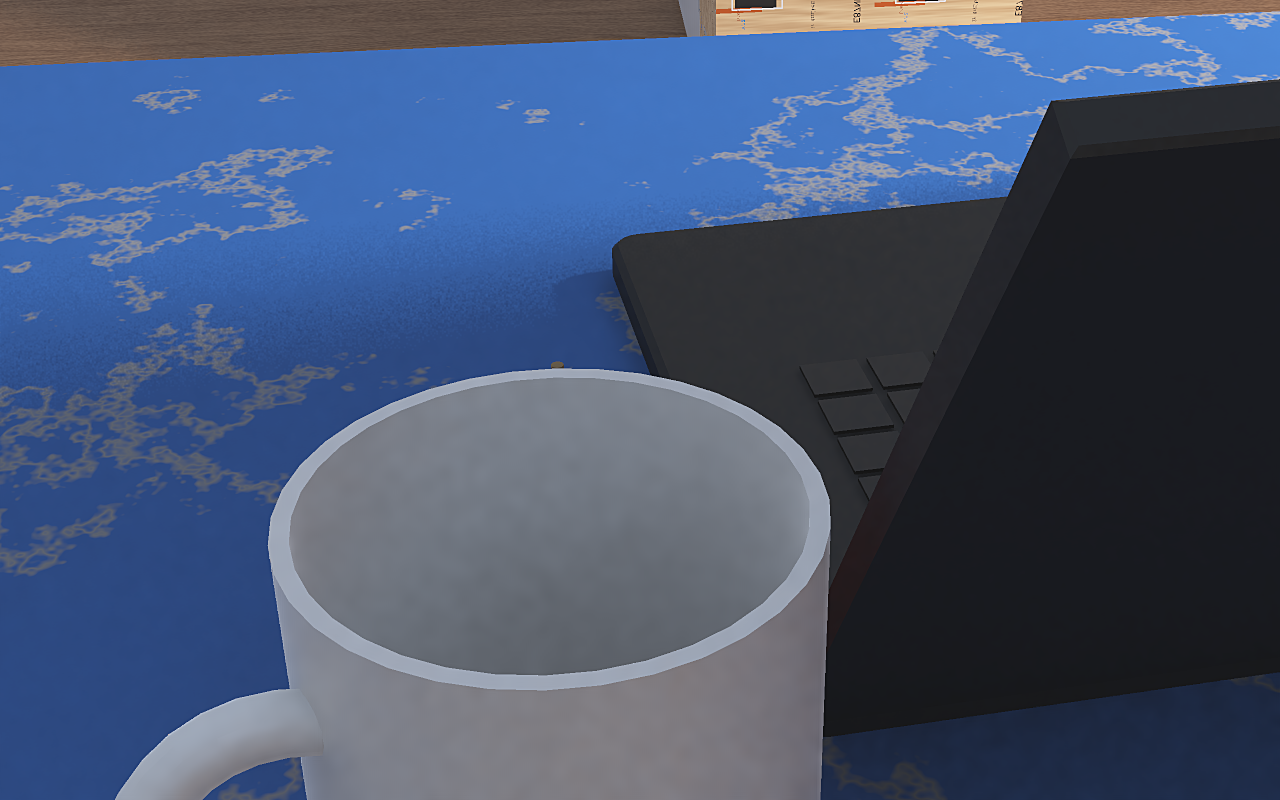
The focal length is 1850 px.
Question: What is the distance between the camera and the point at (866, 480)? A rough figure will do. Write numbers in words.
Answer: Forty-six centimetres

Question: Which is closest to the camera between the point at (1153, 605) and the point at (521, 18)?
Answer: The point at (1153, 605)

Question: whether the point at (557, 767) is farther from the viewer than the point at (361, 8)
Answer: No

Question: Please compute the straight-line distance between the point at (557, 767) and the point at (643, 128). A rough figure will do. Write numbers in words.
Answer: Forty-six centimetres

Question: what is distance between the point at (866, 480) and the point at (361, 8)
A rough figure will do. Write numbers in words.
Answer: Two hundred twenty-seven centimetres

